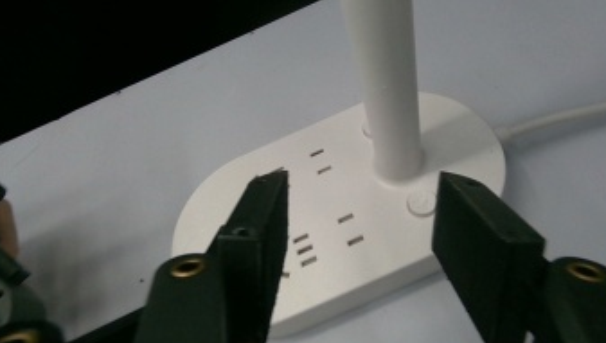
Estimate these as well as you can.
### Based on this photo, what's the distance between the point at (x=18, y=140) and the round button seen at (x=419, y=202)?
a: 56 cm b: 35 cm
b

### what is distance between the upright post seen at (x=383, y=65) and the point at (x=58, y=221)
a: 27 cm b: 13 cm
a

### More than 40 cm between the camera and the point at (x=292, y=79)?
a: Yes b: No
b

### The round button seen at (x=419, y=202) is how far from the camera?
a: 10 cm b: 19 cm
b

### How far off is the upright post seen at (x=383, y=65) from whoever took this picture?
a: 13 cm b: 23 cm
a

